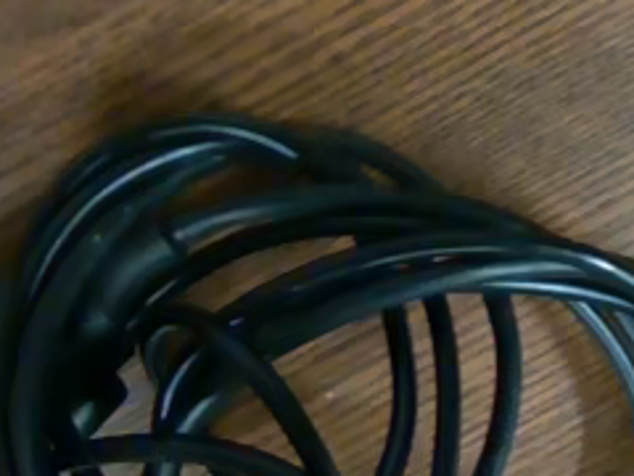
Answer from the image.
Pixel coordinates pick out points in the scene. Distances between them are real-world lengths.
Measured point to point, point (558, 189) and point (283, 239) are 0.04 metres apart.
The scene depth at point (558, 189) is 0.13 metres.
From the lens, point (447, 167) is about 0.13 metres away.
In camera coordinates, point (355, 122) has a depth of 0.13 metres.
In this image, the depth of point (67, 310) is roughly 0.13 metres.
The segment joining point (67, 310) and point (447, 167) has a length of 0.06 metres.
Relative to the camera, point (331, 337) sits at a depth of 0.14 metres.
From where the picture was taken, point (283, 239) is about 0.13 metres away.
